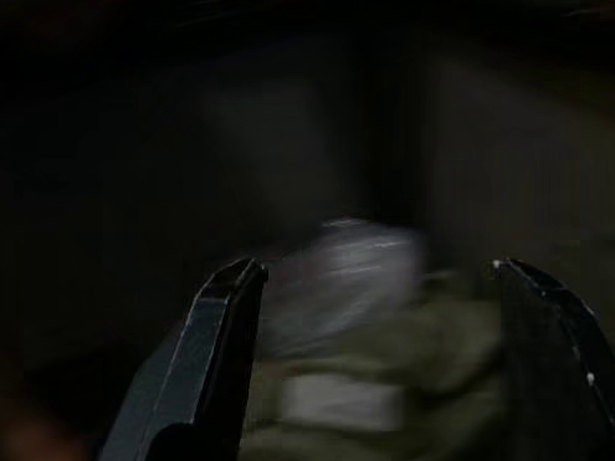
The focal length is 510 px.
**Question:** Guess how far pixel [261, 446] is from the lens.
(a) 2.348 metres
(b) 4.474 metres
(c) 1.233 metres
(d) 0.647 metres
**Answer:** (d)

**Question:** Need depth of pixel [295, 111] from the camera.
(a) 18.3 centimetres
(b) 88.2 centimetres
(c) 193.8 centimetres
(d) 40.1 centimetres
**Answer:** (b)

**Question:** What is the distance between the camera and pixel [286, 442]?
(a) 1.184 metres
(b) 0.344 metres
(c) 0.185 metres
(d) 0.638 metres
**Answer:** (d)

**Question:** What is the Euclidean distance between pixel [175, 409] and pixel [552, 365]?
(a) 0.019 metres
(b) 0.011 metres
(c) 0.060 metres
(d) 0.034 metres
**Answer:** (c)

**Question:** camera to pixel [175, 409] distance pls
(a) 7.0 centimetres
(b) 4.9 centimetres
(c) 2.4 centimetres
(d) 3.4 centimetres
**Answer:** (a)

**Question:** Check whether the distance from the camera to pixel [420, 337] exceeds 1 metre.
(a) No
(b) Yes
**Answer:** (a)

